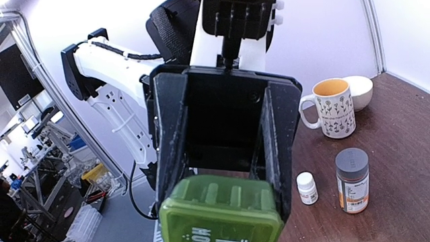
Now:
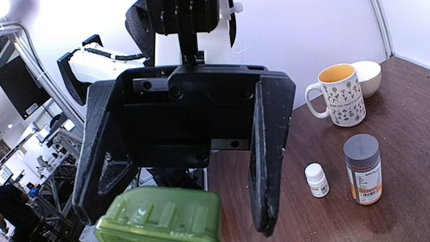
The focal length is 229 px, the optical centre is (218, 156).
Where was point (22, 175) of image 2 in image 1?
[6, 166]
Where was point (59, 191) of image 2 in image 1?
[42, 184]
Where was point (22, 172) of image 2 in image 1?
[6, 163]
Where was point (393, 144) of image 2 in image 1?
[380, 158]
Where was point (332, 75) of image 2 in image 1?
[326, 89]
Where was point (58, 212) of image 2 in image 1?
[40, 205]
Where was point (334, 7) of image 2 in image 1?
[332, 22]
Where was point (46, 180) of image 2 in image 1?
[30, 172]
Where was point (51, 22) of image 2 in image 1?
[51, 13]
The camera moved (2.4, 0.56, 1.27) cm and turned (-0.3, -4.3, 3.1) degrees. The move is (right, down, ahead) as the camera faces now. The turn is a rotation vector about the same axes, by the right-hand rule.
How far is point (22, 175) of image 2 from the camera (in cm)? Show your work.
In image 1: (6, 166)
Lens distortion: too large to triangulate
Depth by eye ~ 249.0 cm
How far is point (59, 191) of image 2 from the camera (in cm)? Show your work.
In image 1: (42, 184)
Lens distortion: too large to triangulate
Depth by eye ~ 330.7 cm
